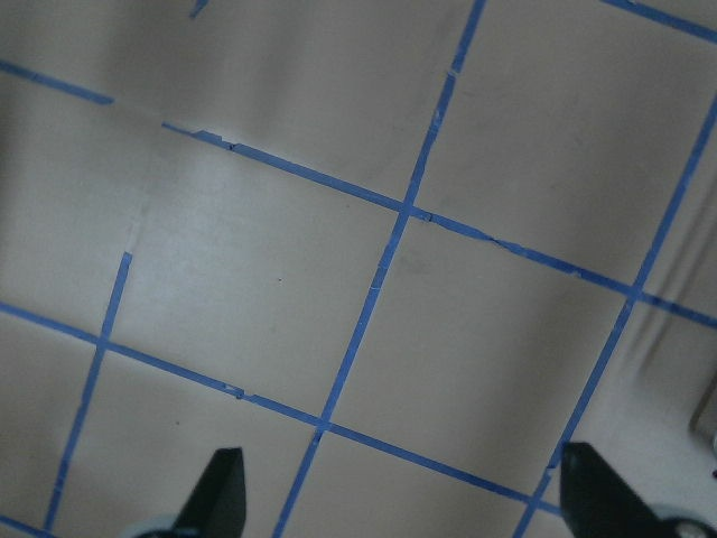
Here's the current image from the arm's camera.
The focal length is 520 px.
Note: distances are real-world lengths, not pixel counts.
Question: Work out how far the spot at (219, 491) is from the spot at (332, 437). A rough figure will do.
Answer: Straight line: 44 cm.

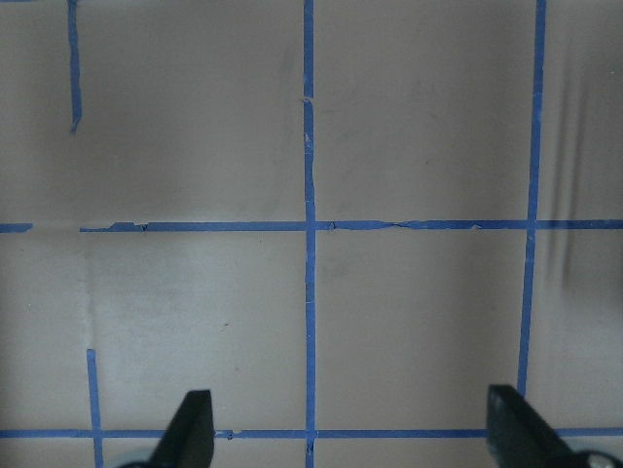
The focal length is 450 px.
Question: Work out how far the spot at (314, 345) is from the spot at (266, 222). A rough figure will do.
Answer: Straight line: 15 cm.

